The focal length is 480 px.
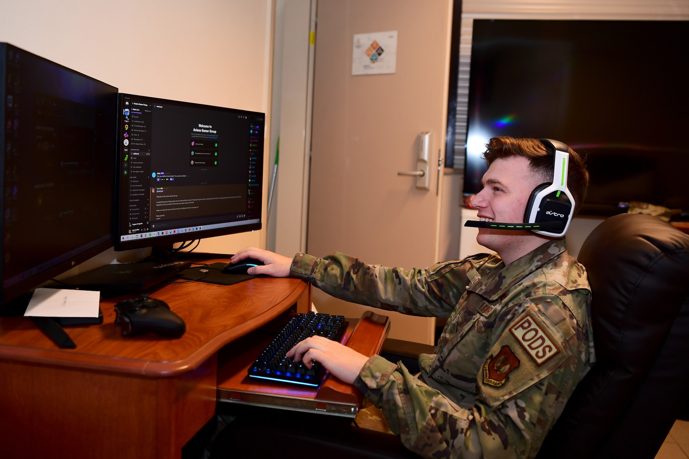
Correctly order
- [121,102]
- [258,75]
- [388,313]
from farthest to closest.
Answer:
1. [388,313]
2. [258,75]
3. [121,102]

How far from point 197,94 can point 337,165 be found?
1.08 meters

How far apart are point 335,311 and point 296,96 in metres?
1.23

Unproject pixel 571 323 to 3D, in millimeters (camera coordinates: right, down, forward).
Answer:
(431, 179, 908)

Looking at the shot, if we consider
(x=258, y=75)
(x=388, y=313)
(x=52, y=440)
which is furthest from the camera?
(x=388, y=313)

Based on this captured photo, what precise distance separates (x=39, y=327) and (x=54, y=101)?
1.31 feet

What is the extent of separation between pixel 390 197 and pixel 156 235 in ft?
5.15

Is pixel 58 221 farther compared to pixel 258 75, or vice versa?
pixel 258 75

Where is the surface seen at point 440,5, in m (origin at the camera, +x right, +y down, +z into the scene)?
(0.48, -1.13, 2.42)

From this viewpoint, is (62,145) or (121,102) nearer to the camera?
(62,145)

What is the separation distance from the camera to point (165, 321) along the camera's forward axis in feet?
2.72

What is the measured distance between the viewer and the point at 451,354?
108 centimetres

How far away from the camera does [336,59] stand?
265 cm

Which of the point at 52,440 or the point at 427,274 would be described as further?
the point at 427,274

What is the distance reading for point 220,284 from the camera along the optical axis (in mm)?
1269

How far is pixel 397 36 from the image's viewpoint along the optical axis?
251 cm

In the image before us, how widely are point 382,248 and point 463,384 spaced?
1592mm

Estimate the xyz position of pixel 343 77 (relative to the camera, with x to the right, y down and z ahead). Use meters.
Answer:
(0.00, -0.84, 2.64)

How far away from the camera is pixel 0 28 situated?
100cm

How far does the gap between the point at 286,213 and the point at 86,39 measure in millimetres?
1584

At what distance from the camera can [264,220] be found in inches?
98.7

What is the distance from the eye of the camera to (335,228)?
9.01 feet

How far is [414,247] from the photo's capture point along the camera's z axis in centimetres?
258
